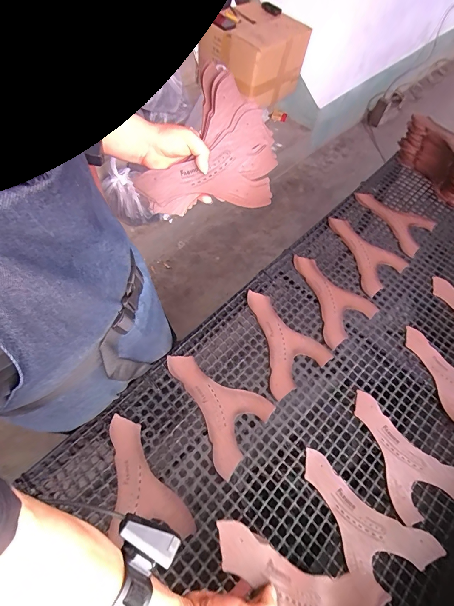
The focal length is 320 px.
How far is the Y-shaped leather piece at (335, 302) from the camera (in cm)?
72.9
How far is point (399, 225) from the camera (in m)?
0.847
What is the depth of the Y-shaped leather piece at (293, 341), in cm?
66.8
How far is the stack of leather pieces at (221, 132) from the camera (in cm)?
52.0
